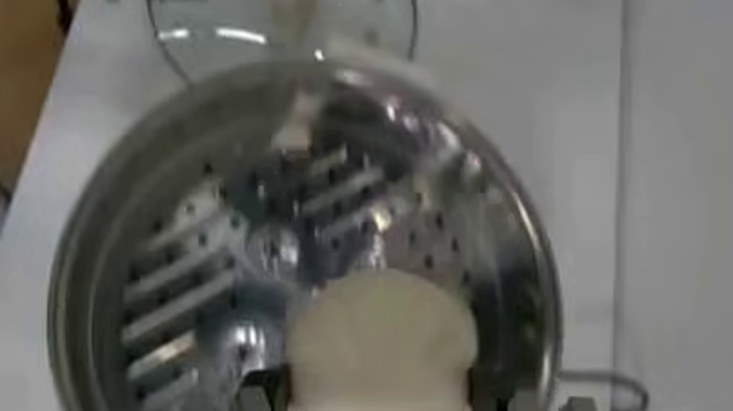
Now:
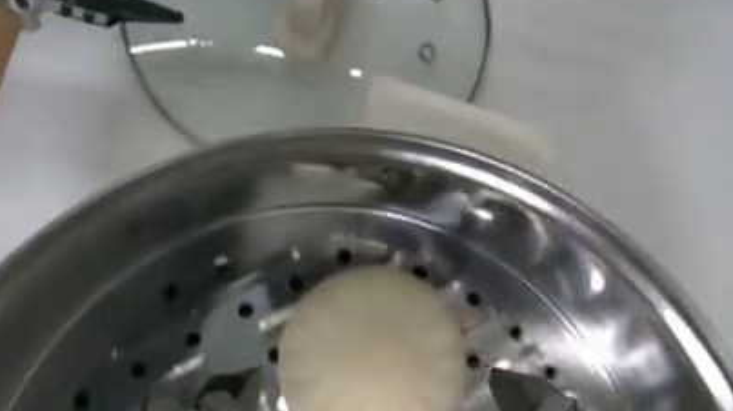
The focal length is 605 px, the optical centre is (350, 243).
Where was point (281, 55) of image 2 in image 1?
[262, 41]
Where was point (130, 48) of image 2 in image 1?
[155, 28]
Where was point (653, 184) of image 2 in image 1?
[533, 133]
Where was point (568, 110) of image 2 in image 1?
[472, 80]
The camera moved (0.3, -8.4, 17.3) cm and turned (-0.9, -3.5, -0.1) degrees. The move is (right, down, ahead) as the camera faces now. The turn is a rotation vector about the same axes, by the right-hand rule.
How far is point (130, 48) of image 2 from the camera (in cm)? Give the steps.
In image 1: (155, 28)
Lens distortion: small
Corrected for the turn = (155, 28) rotated by (0.9, 3.5, 0.1) degrees = (194, 21)
Disparity in x = 194 - 130 = 64 px
Pixels from centre = 194 - 350 = -156 px
Depth = (focal length × move right - pixels from centre × move ahead) / disparity = (605 × 0.3 - (-156) × 17.3) / 64 = (181.5 - (-2698.8)) / 64 = 2880.3 / 64 = 45.0 cm
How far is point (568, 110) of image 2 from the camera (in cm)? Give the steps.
In image 1: (472, 80)
Lens distortion: small
Corrected for the turn = (472, 80) rotated by (0.9, 3.5, 0.1) degrees = (512, 68)
Disparity in x = 512 - 568 = -56 px
Pixels from centre = 512 - 350 = 162 px
Depth = (focal length × move right - pixels from centre × move ahead) / disparity = (605 × 0.3 - 162 × 17.3) / (-56) = (181.5 - 2802.6) / (-56) = -2621.1 / (-56) = 46.8 cm
